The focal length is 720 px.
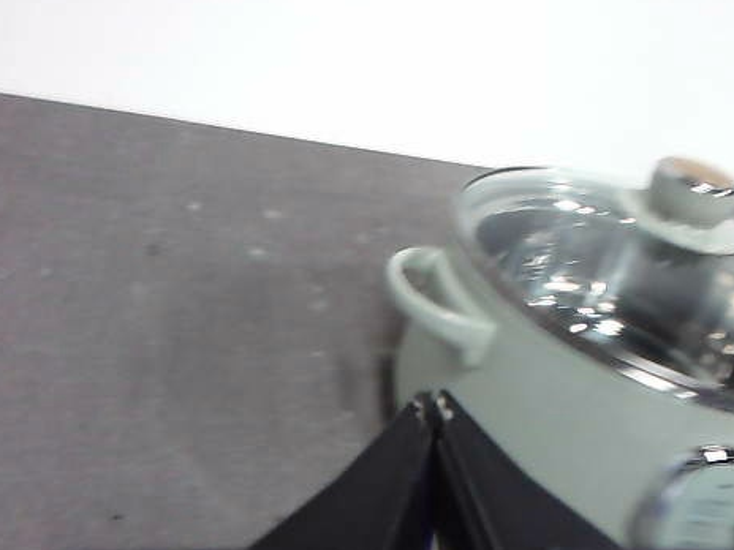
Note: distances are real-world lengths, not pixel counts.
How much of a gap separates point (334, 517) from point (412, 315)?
0.245 m

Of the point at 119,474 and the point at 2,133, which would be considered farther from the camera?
the point at 2,133

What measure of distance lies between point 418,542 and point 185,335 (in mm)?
385

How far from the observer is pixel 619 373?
0.937 ft

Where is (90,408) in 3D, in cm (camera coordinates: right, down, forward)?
(-14.7, 7.2, 40.2)

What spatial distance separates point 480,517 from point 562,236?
1.308 ft

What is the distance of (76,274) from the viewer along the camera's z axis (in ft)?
1.670

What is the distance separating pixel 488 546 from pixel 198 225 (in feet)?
1.817

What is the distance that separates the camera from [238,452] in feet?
1.297

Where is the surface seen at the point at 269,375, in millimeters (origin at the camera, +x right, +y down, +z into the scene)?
(-60, 63, 457)

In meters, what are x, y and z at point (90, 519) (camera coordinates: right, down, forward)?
(-0.125, 0.111, 0.343)

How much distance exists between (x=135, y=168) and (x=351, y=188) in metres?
0.206

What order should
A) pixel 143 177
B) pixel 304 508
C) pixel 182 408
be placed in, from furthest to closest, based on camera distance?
pixel 143 177 → pixel 182 408 → pixel 304 508

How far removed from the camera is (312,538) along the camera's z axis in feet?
0.269

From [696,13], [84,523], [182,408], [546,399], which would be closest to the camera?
[546,399]

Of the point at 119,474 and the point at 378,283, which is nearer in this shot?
the point at 119,474

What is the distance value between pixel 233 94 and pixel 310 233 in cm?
23.9

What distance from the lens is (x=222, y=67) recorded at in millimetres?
771

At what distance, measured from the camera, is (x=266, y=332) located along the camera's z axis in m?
0.495

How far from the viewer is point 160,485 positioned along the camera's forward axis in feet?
1.203

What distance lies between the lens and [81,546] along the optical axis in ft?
1.083

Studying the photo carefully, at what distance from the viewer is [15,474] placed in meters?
0.356

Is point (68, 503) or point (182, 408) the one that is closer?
point (68, 503)
